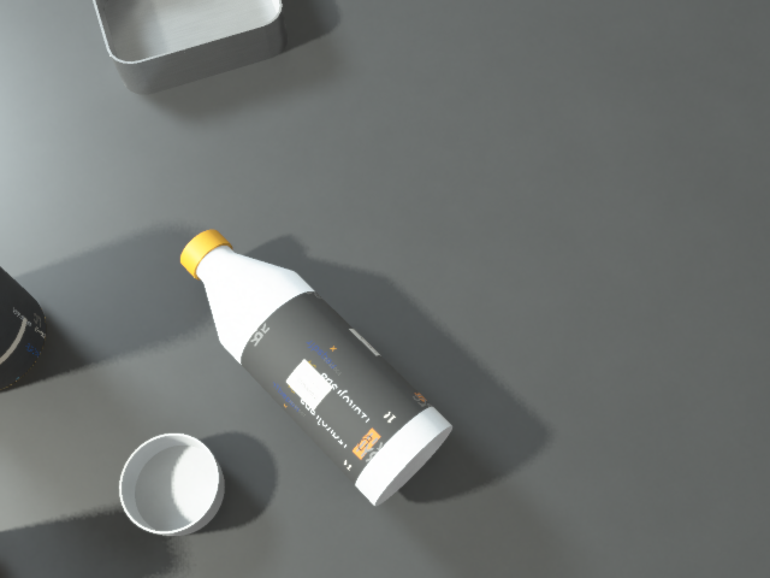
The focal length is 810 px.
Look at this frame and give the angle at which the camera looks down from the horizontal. about 67°
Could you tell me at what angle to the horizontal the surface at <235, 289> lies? about 29°
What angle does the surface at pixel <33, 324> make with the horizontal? about 90°
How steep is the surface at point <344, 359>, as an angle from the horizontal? about 18°
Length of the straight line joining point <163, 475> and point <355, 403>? about 0.130 m
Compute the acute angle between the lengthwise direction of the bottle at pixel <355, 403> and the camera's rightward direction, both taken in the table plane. about 46°
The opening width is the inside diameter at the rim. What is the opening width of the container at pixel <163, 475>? about 0.053 m
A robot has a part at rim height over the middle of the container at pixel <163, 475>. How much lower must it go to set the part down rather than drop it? about 0.022 m
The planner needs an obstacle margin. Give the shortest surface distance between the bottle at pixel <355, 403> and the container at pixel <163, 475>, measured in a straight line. about 0.045 m
